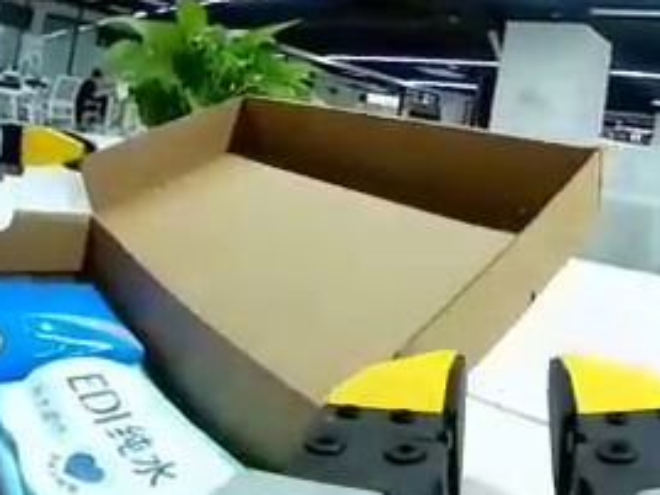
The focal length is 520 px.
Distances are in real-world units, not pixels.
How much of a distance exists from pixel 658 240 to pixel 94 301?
3.284ft

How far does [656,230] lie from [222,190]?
0.907m

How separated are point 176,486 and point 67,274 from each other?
0.777 ft

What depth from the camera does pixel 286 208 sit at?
31.7cm

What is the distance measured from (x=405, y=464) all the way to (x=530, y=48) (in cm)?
558.1

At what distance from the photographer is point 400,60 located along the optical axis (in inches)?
193.38

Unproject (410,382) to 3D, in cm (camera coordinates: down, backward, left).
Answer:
(2.8, -10.2, -1.5)

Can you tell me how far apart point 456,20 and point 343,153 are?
17.141ft

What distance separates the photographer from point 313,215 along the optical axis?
0.302 m

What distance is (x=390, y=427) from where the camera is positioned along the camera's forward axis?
88 mm

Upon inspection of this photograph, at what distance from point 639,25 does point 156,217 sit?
17.454ft

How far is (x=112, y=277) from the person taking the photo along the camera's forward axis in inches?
12.15

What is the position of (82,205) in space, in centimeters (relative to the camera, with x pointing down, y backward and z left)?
(-1.9, -35.6, 18.7)

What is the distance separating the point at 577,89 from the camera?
15.448ft

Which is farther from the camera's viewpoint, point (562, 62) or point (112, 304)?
point (562, 62)

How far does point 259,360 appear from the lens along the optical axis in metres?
0.186

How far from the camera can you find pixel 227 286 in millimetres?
241

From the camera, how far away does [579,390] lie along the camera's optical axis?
8.9 cm

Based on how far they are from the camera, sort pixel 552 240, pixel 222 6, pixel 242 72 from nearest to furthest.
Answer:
pixel 552 240 → pixel 242 72 → pixel 222 6

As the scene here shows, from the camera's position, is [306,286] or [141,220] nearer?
[306,286]

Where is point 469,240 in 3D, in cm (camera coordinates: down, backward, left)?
(-0.3, -24.7, -6.8)

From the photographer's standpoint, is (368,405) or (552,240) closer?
(368,405)

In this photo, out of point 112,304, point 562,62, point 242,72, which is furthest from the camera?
point 562,62
